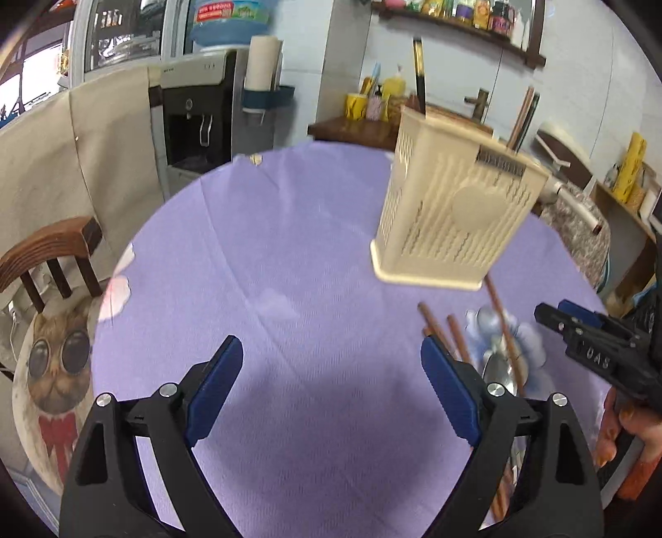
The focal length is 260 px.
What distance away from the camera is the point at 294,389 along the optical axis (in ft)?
0.522

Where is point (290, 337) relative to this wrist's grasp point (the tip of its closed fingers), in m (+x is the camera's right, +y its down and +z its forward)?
(-0.031, 0.019, 0.058)

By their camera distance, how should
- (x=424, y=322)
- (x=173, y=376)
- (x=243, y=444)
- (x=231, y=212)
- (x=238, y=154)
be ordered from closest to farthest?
(x=243, y=444)
(x=173, y=376)
(x=424, y=322)
(x=231, y=212)
(x=238, y=154)

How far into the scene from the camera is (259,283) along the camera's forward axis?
223 millimetres

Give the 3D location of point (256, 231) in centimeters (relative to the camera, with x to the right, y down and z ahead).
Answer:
(-8.3, -4.1, 27.5)

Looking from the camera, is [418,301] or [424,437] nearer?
[424,437]

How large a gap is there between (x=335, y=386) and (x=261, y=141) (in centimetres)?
86.9

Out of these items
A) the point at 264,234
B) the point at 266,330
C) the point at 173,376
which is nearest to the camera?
the point at 173,376

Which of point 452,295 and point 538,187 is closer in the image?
point 538,187

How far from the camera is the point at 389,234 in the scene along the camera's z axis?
0.223m

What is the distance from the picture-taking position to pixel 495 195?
17.5 cm

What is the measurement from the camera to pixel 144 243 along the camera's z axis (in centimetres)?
23.7

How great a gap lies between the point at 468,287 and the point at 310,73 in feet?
2.673

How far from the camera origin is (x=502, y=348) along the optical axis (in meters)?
0.201

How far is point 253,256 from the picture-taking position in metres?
0.246

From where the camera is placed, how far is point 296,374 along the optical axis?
167 millimetres

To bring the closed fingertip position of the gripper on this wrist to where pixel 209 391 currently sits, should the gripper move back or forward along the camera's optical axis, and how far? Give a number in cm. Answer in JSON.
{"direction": "back", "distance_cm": 5.8}

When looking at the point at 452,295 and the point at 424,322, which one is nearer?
the point at 424,322

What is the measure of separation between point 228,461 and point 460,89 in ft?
4.208

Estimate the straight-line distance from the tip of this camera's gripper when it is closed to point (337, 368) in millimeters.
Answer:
59

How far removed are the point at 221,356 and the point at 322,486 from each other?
10.7 centimetres

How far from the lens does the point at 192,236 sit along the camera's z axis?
0.839 feet

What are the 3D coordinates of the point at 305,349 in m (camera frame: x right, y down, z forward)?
(-0.019, 0.061, 0.183)

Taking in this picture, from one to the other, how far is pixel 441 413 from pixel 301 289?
157 mm

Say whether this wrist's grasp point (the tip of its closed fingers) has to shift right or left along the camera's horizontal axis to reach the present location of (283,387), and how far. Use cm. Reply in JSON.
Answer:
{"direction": "left", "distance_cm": 3.2}

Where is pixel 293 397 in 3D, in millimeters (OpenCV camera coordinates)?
(-25, 87, 155)

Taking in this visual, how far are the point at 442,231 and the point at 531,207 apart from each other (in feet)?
0.319
